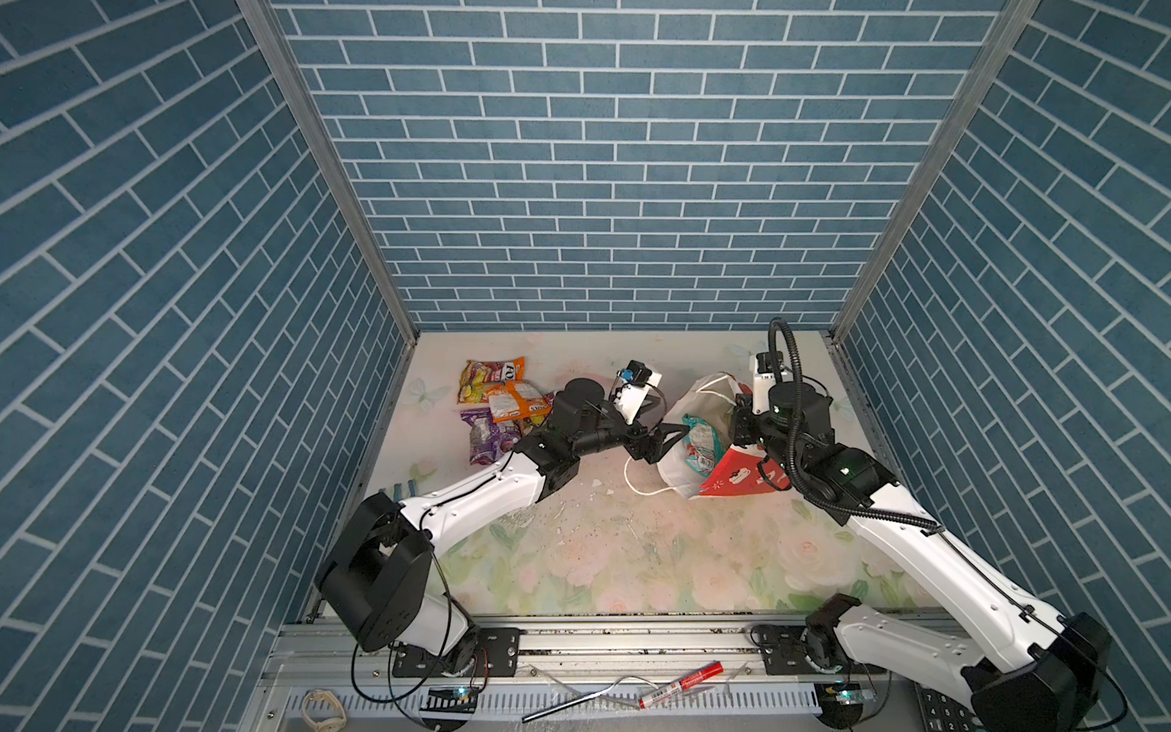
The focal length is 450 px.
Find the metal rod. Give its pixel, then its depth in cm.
(585, 699), 70.0 cm
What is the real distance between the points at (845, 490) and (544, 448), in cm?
38.1
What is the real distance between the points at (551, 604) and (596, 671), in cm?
13.1
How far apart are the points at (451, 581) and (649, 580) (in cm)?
36.7
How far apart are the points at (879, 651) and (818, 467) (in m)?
0.263
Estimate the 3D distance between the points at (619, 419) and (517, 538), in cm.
36.6
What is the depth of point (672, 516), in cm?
91.4
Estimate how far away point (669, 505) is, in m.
0.929
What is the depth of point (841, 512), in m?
0.526
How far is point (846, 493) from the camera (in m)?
0.509
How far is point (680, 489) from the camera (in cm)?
84.7
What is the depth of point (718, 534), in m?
0.893
